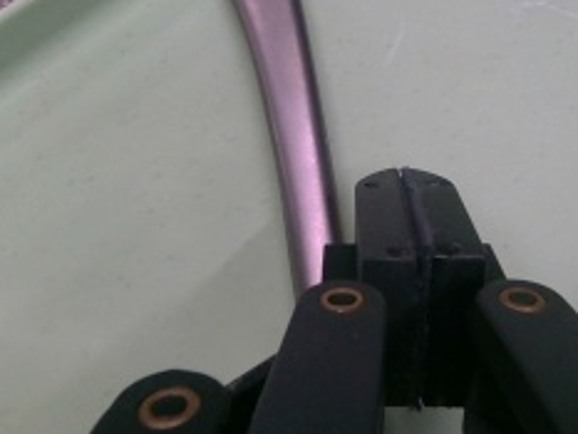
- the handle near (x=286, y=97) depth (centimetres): 12.1
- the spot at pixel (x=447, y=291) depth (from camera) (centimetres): 7.6
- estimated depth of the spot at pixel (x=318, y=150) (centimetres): 11.7
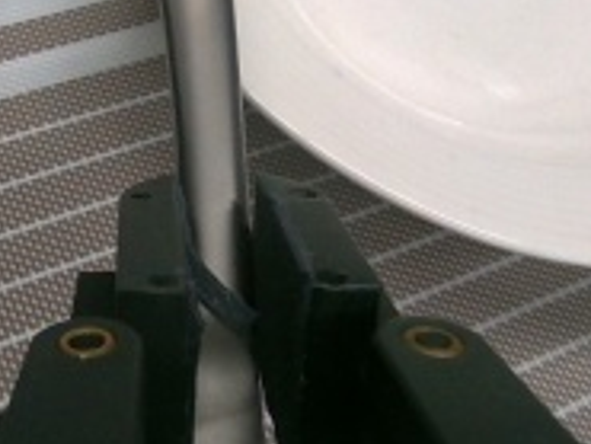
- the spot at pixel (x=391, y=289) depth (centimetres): 18.4
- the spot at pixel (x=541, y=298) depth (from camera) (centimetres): 19.6
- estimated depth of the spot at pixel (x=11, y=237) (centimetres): 16.0
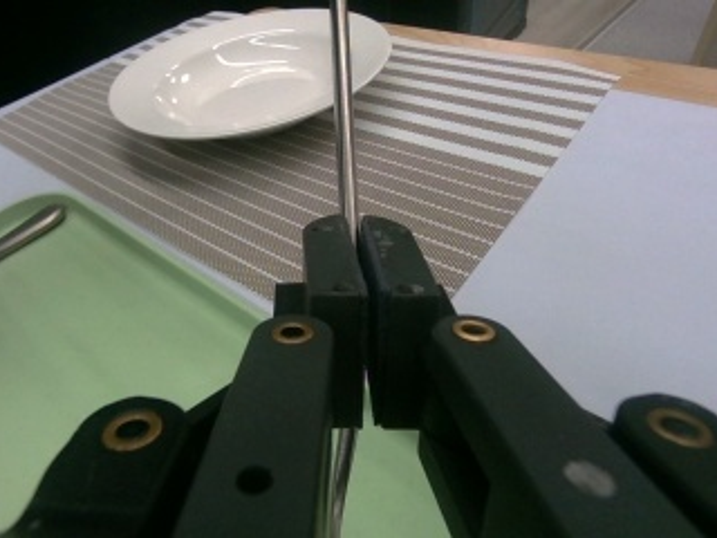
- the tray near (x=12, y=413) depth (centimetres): 20.0
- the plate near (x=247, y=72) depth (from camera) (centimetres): 41.1
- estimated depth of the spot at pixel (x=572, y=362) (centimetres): 20.2
